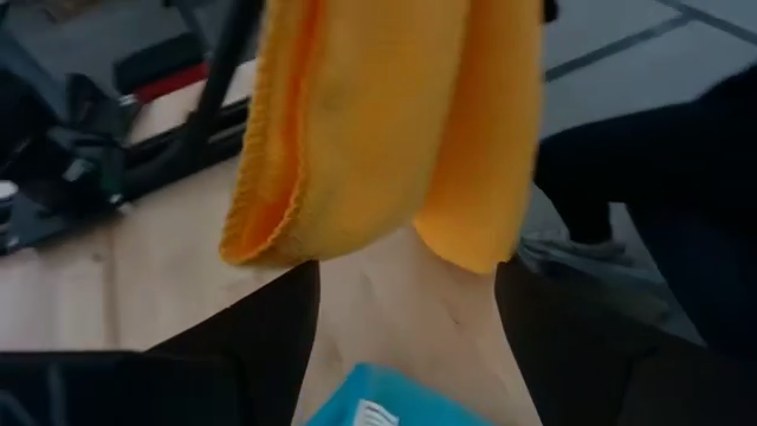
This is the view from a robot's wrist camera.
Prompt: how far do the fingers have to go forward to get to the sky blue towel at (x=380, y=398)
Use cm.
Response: 11.0

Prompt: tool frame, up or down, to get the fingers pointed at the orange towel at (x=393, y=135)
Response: up

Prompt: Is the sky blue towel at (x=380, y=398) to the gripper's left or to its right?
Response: left

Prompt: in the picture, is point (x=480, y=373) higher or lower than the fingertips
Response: lower

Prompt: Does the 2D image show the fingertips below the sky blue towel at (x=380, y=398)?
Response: no

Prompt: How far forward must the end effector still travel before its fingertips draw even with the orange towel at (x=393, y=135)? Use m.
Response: 0.009

